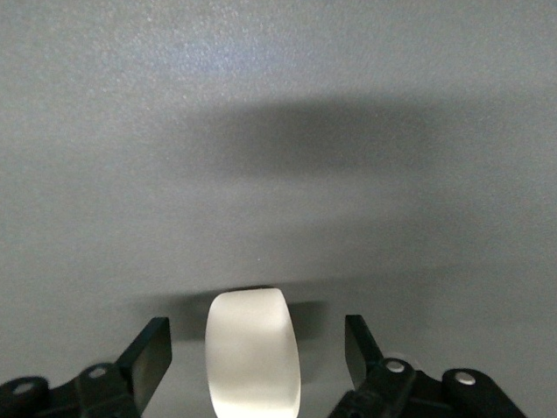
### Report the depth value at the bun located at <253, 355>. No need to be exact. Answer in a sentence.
The distance between the lens and the bun located at <253, 355> is 13 cm.

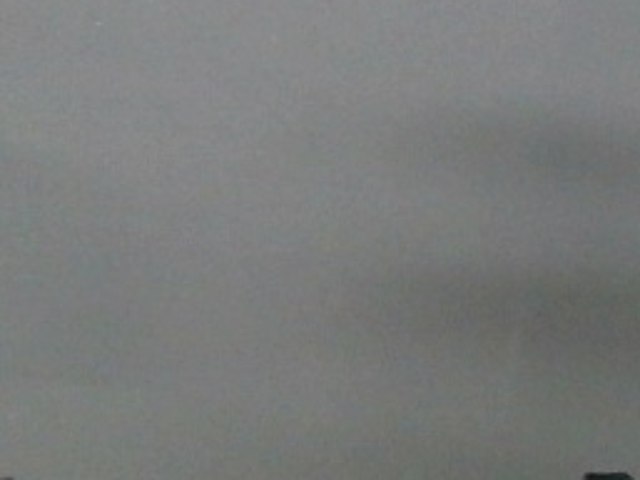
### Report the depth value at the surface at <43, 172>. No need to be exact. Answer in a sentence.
The distance between the lens and the surface at <43, 172> is 56 cm.

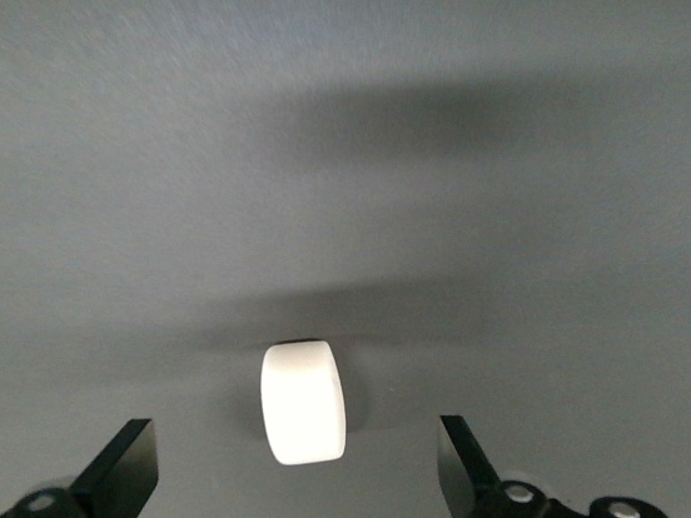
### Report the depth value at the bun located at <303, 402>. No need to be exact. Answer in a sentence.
The distance between the lens and the bun located at <303, 402> is 22 cm.

